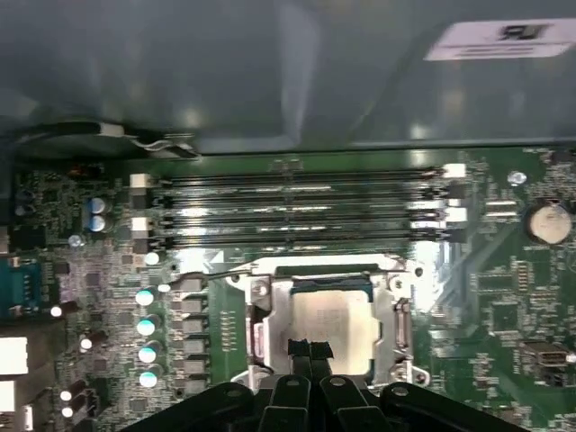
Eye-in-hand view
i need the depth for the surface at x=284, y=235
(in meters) about 0.184 meters
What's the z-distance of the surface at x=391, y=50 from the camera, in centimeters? about 7.7 centimeters
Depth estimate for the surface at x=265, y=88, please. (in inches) about 4.0 inches
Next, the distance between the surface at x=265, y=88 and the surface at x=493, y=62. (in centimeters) about 5.9 centimeters
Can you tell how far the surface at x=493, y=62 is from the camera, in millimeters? about 84 millimeters
